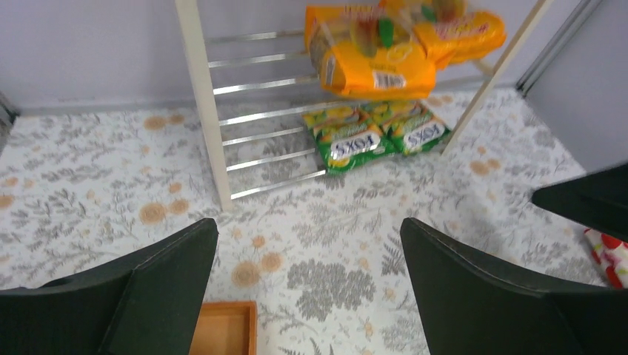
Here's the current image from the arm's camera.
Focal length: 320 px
The side offset from the fingertips to the brown wooden compartment tray at pixel (225, 328) works out to 11.5 centimeters to the left.
Along the tool axis, the brown wooden compartment tray at pixel (225, 328) sits beyond the tool tip by 3.6 centimeters.
The fingertips would draw level with the shelf post at pixel (203, 111) after a forward move of 19.6 centimeters.
The horizontal offset in the image from the tool tip to the orange bags at pixel (378, 55) is 8.0 centimeters to the right.
The left/right displacement of the shelf post at pixel (203, 111) relative to the tool tip is 11.9 centimeters to the left.
Ignoring sideways offset, the orange bags at pixel (378, 55) are ahead of the fingertips along the approach axis by 29.3 centimeters.
